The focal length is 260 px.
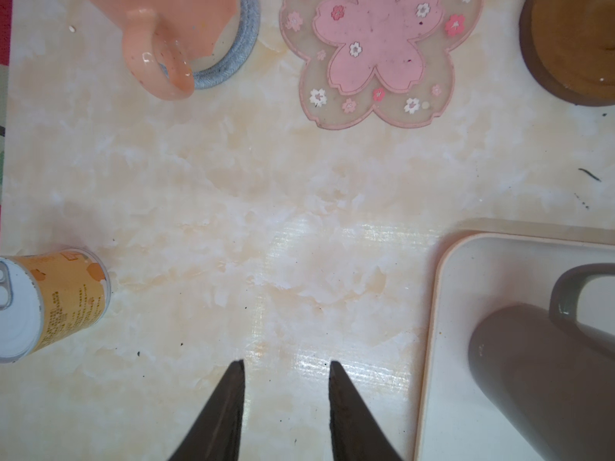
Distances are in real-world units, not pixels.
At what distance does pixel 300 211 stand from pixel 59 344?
26.6 centimetres

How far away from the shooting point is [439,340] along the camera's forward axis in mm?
216

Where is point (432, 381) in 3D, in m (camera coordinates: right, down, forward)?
(0.099, 0.112, 0.216)

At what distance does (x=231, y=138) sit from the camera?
219 millimetres

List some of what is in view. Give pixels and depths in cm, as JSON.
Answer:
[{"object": "blue-grey woven coaster", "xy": [236, 60], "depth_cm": 21.1}]

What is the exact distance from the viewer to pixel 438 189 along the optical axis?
0.700 feet

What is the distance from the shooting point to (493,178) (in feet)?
0.692

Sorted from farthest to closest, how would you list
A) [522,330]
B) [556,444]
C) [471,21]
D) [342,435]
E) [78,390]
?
[78,390] > [471,21] > [522,330] > [556,444] > [342,435]

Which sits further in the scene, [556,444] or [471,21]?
[471,21]

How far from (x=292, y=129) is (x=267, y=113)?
0.082 feet

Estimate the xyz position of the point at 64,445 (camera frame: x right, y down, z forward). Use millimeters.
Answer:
(-240, 198, 237)

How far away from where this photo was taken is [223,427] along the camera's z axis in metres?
0.066

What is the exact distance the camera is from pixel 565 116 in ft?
0.678

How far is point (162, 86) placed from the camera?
0.143 metres

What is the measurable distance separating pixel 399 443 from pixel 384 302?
11.0cm

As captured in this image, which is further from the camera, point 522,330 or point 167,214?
point 167,214

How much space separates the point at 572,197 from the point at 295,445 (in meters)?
0.287

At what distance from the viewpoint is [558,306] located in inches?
7.01
